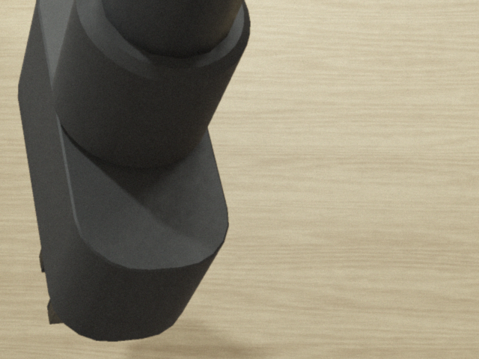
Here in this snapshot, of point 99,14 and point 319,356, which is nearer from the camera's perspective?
point 99,14

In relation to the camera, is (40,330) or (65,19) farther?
(40,330)

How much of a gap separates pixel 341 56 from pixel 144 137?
0.288 metres

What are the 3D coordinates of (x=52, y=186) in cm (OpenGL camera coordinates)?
(-6.3, -0.2, -38.2)

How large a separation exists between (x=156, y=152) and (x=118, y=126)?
18mm

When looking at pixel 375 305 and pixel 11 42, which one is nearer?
pixel 375 305

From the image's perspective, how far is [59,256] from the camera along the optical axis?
37.6 cm

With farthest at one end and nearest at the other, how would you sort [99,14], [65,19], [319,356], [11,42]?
[11,42], [319,356], [65,19], [99,14]

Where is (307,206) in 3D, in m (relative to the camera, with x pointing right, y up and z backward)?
(0.036, -0.014, -0.596)

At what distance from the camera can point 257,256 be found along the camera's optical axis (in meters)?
0.591

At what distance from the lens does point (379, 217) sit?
0.592m

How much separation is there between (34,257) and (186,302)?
228mm

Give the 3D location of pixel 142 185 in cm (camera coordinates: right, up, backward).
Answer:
(-3.1, -0.2, -36.4)

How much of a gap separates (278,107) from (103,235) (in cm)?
27.6

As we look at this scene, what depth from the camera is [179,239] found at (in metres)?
0.358

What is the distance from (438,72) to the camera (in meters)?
0.612

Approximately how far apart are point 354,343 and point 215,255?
0.754 ft

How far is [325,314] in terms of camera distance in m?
0.580

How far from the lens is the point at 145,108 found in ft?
1.100

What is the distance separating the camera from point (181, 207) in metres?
0.364

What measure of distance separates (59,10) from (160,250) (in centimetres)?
9.7

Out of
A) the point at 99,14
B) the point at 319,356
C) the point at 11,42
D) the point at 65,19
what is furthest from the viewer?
the point at 11,42

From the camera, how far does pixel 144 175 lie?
0.366 m
